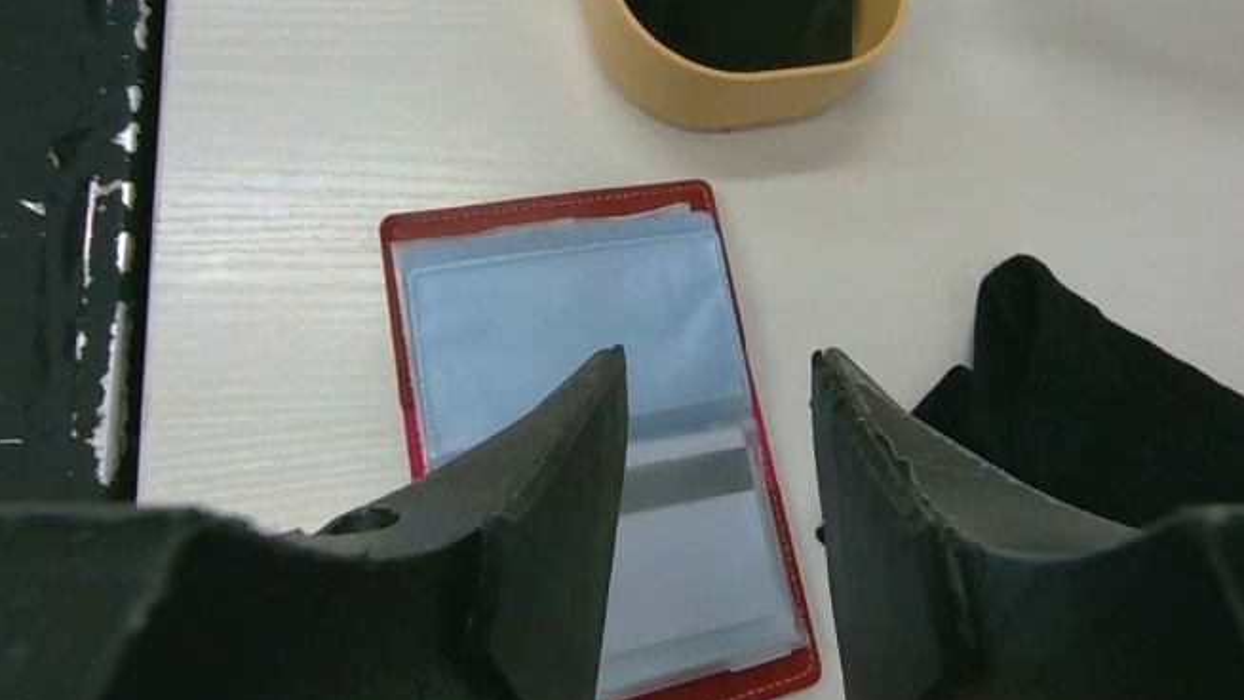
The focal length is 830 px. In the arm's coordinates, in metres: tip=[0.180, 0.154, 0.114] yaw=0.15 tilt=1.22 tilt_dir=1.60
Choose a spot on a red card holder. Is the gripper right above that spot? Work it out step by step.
Red card holder: pixel (733, 691)
Where the gripper would land: (614, 434)
Error right in the picture: about 0.034 m
Error up in the picture: about -0.071 m
Picture right, in the arm's axes = (cos(yaw), sin(yaw)) = (cos(0.15), sin(0.15)) = (0.989, 0.149)
Picture up, in the arm's axes = (-sin(yaw), cos(yaw)) = (-0.149, 0.989)
Move = error right * picture right + error up * picture up = 0.034 * (0.989, 0.149) + (-0.071) * (-0.149, 0.989) = (0.044, -0.065) m
Target = tip + move = (0.180, 0.154) + (0.044, -0.065) = (0.224, 0.089) m
Distance to move = sqrt(0.044^2 + (-0.065)^2) = 0.078 m
Lined up (within 0.02 m)? 0.078 >= 0.02, so no
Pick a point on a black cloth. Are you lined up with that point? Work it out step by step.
Black cloth: pixel (1075, 406)
Where the gripper would land: (614, 434)
Error right in the picture: about 0.145 m
Error up in the picture: about 0.010 m
Picture right, in the arm's axes = (cos(yaw), sin(yaw)) = (cos(0.15), sin(0.15)) = (0.989, 0.149)
Picture up, in the arm's axes = (-sin(yaw), cos(yaw)) = (-0.149, 0.989)
Move = error right * picture right + error up * picture up = 0.145 * (0.989, 0.149) + 0.010 * (-0.149, 0.989) = (0.142, 0.031) m
Target = tip + move = (0.180, 0.154) + (0.142, 0.031) = (0.322, 0.185) m
Distance to move = sqrt(0.142^2 + 0.031^2) = 0.145 m
Lined up (within 0.02 m)? 0.145 >= 0.02, so no
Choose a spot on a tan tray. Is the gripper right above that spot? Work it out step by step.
Tan tray: pixel (693, 96)
Where the gripper would land: (614, 434)
Error right in the picture: about 0.015 m
Error up in the picture: about 0.101 m
Picture right, in the arm's axes = (cos(yaw), sin(yaw)) = (cos(0.15), sin(0.15)) = (0.989, 0.149)
Picture up, in the arm's axes = (-sin(yaw), cos(yaw)) = (-0.149, 0.989)
Move = error right * picture right + error up * picture up = 0.015 * (0.989, 0.149) + 0.101 * (-0.149, 0.989) = (0.000, 0.102) m
Target = tip + move = (0.180, 0.154) + (0.000, 0.102) = (0.180, 0.256) m
Distance to move = sqrt(0.000^2 + 0.102^2) = 0.102 m
Lined up (within 0.02 m)? 0.102 >= 0.02, so no
